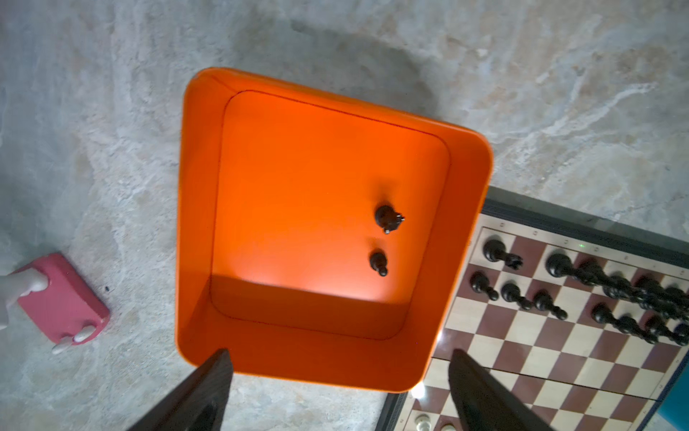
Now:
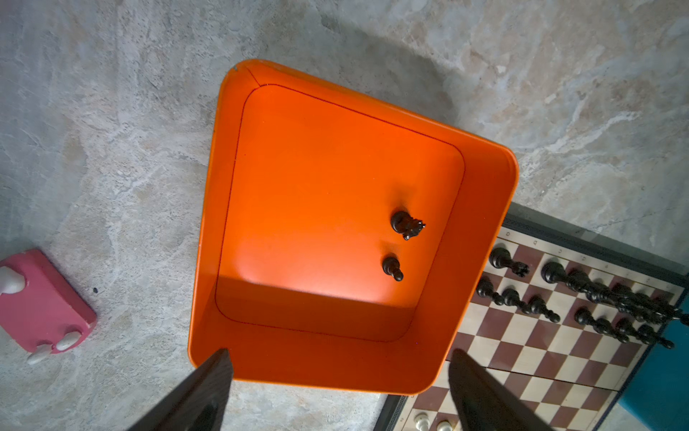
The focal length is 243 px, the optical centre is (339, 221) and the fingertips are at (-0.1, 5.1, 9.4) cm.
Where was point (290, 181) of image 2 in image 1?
[272, 181]
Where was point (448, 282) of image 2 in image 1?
[435, 276]
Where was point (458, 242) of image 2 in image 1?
[443, 234]
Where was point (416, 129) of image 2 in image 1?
[394, 122]
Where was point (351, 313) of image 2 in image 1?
[342, 310]
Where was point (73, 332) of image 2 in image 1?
[89, 326]
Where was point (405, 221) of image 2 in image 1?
[386, 215]
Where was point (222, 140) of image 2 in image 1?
[193, 145]
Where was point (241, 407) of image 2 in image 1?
[242, 401]
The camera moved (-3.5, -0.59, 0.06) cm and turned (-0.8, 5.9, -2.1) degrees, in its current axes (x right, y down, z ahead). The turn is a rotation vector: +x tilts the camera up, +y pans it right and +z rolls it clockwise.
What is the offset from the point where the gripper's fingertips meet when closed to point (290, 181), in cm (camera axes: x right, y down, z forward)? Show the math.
In image 1: (272, 181)
Lens distortion: small
Corrected for the turn = (272, 181) rotated by (0.8, -5.9, 2.1) degrees = (246, 173)
Shift in x = 246 - 290 = -44 px
Pixels from centre = 246 - 339 = -93 px
Depth = (focal length × move right - pixels from centre × move ahead) / shift = (243 × (-3.5) - (-93) × 0.06) / (-44) = (-850.5 - (-5.58)) / (-44) = -844.92 / (-44) = 19.2 cm
Right of the camera ≈ -3.9 cm
Down from the camera ≈ -3.0 cm
From the fingertips = (right, down, depth) - fingertips = (-3.9, -3.0, 19.2) - (-0.1, 5.1, 9.4) = (-3.8, -8.1, 9.8) cm
Between the fingers? no
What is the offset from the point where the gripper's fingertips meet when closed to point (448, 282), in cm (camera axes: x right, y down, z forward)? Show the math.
In image 1: (435, 276)
Lens distortion: small
Corrected for the turn = (435, 276) rotated by (0.8, -5.9, 2.1) degrees = (405, 274)
Shift in x = 405 - 448 = -43 px
Pixels from centre = 405 - 339 = 66 px
Depth = (focal length × move right - pixels from centre × move ahead) / shift = (243 × (-3.5) - 66 × 0.06) / (-43) = (-850.5 - 3.96) / (-43) = -854.46 / (-43) = 19.9 cm
Right of the camera ≈ 8.9 cm
Down from the camera ≈ 4.6 cm
From the fingertips = (right, down, depth) - fingertips = (8.9, 4.6, 19.9) - (-0.1, 5.1, 9.4) = (9.0, -0.5, 10.5) cm
Between the fingers? no
